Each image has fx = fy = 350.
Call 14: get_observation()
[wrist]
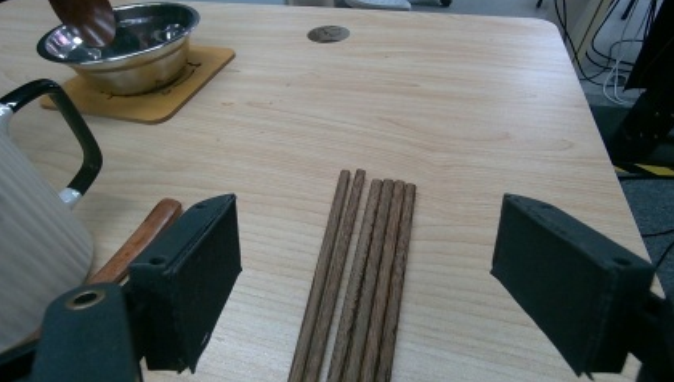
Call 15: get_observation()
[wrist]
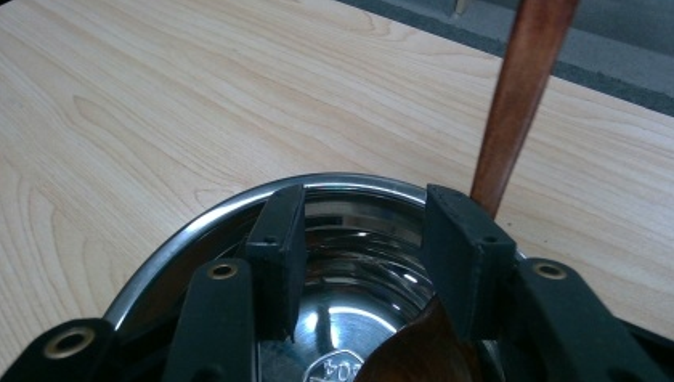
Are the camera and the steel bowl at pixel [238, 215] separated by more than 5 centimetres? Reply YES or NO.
YES
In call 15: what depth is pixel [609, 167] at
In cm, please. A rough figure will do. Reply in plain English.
The distance between the lens and pixel [609, 167] is 18 centimetres.
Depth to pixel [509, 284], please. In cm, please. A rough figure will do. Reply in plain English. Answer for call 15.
In camera coordinates, pixel [509, 284] has a depth of 7 centimetres.
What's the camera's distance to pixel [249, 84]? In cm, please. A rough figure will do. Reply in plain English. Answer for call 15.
From the lens, pixel [249, 84] is about 23 centimetres away.
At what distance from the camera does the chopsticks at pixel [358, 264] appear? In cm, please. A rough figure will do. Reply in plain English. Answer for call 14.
Relative to the camera, the chopsticks at pixel [358, 264] sits at a depth of 18 centimetres.
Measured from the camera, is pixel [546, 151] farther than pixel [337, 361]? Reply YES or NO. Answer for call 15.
YES
